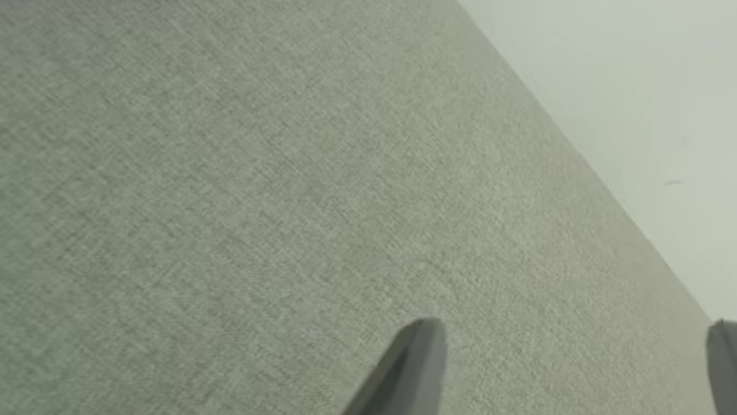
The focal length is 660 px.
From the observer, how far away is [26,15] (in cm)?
20.2

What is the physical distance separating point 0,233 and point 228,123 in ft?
0.247

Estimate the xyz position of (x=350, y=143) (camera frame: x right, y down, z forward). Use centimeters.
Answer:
(-0.5, -2.2, 25.5)

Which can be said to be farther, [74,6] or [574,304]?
[574,304]

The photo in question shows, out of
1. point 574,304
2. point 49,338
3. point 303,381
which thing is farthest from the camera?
point 574,304

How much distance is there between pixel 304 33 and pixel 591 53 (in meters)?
0.408

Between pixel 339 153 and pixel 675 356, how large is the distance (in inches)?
9.60

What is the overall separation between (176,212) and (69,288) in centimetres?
3.6

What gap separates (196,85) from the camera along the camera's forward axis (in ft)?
0.740

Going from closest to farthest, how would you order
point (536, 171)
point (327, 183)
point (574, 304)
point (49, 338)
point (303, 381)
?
point (49, 338)
point (303, 381)
point (327, 183)
point (574, 304)
point (536, 171)

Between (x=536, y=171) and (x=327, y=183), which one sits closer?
(x=327, y=183)

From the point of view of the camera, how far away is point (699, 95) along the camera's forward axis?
1.929 feet

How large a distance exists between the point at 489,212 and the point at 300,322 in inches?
4.84

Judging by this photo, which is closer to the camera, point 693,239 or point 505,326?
point 505,326

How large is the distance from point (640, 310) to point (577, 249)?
65mm

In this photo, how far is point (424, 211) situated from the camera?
0.262 m

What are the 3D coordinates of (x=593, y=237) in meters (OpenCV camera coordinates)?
(0.129, 0.015, 0.369)

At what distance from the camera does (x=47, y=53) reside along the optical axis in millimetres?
200

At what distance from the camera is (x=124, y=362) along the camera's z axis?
166mm

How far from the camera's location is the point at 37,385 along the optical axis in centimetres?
15.5

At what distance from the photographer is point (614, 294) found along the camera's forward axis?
1.121 ft

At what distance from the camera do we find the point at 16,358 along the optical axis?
0.510ft

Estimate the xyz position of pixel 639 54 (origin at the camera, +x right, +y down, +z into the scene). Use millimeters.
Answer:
(247, -145, 593)
